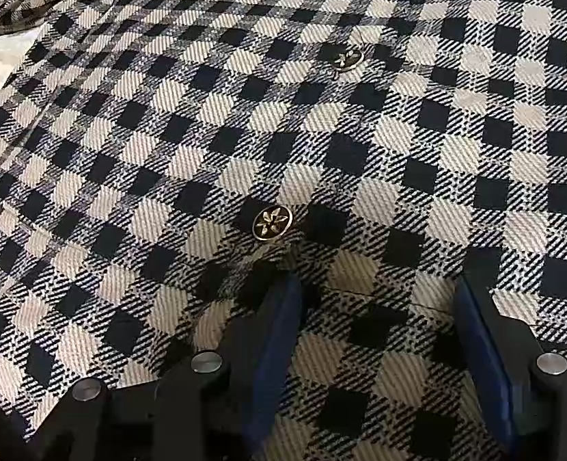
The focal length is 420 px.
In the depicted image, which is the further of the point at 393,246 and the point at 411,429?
the point at 393,246

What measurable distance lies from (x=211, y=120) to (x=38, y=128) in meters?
0.11

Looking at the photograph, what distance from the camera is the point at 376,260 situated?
0.13m

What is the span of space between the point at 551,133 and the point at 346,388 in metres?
0.12

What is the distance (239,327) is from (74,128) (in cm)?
14.6

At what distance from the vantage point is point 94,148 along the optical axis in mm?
176

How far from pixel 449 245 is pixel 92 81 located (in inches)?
7.51

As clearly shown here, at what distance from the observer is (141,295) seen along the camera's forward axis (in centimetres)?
13.6

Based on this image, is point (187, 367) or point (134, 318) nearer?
point (187, 367)

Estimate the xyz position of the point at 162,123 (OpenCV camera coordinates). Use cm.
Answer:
(-5.4, -4.4, 17.5)

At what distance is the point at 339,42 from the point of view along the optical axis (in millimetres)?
182

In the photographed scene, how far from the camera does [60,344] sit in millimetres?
132

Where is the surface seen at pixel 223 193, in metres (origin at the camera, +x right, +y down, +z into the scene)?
(-0.022, -0.013, 0.150)

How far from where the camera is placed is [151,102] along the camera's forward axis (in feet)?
0.60

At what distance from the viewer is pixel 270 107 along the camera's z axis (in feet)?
0.55

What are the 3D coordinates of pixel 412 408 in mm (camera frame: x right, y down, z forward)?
(32, 49, 104)

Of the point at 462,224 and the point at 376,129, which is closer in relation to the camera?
the point at 462,224

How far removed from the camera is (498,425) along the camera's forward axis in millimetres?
67

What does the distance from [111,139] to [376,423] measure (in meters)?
0.15

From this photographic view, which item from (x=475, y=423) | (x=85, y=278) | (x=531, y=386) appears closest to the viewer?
(x=531, y=386)

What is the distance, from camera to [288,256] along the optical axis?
133 mm

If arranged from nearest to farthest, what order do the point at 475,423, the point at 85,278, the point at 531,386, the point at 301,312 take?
the point at 531,386, the point at 475,423, the point at 301,312, the point at 85,278

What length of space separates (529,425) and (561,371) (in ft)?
0.05
